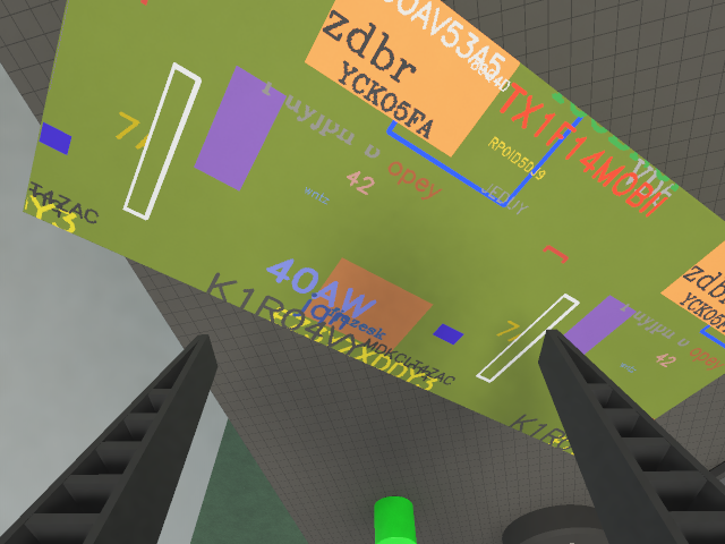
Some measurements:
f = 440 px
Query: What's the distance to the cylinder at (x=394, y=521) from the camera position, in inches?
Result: Roughly 12.4 inches
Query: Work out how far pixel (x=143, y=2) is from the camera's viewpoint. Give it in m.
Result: Roughly 0.107 meters
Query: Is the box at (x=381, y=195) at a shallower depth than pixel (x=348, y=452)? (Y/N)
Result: Y
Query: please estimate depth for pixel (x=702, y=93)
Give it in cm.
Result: Roughly 17.2 centimeters
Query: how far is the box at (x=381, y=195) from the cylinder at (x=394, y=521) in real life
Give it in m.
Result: Roughly 0.272 meters
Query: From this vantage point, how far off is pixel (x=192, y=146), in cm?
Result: Roughly 12.6 centimeters
